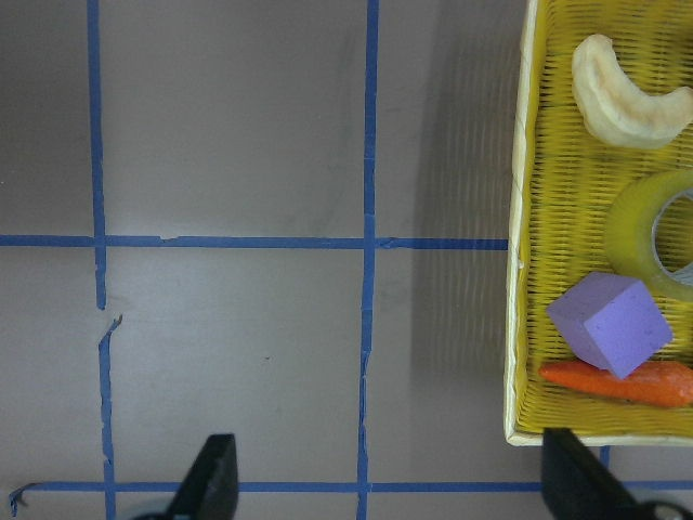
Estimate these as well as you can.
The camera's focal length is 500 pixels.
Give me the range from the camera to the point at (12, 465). 47.7 cm
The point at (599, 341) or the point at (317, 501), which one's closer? the point at (599, 341)
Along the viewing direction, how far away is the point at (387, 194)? 45.1 cm
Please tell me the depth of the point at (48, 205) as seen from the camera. 44.6 cm
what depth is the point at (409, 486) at 48.6 cm
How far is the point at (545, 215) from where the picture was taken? 45.0 cm
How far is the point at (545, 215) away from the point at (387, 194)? 14.3 cm
